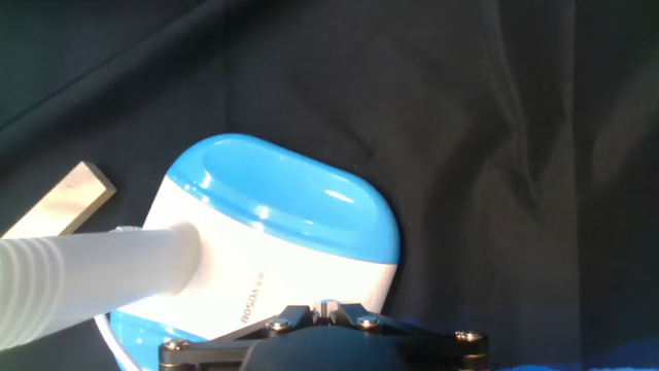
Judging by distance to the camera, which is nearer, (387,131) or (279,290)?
(279,290)

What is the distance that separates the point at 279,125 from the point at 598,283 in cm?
22.5

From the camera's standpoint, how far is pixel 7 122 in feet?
1.026

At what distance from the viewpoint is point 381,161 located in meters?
0.303

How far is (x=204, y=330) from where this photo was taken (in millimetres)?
271

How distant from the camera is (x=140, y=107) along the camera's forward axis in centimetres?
31.3

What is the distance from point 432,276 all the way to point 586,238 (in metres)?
0.098

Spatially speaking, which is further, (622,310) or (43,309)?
(622,310)

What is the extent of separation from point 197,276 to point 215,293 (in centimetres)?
1.5

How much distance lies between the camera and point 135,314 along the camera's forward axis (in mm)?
274

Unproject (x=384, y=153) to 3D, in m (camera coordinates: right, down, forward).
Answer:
(0.034, -0.018, 0.304)

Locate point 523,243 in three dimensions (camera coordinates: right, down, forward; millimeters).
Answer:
(120, 39, 294)

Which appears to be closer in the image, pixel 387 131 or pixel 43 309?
pixel 43 309

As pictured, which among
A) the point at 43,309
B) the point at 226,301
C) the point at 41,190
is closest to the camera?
the point at 43,309

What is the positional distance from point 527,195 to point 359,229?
11.1 centimetres

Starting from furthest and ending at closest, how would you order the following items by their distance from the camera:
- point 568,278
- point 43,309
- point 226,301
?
point 568,278, point 226,301, point 43,309

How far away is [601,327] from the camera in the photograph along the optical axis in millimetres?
288

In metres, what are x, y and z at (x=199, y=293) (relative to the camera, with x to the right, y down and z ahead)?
(-0.078, 0.065, 0.271)

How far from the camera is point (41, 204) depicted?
0.300 meters

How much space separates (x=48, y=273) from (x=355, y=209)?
16.8cm

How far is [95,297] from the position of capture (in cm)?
18.1

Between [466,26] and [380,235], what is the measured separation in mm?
150

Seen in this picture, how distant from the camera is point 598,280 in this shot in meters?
0.290
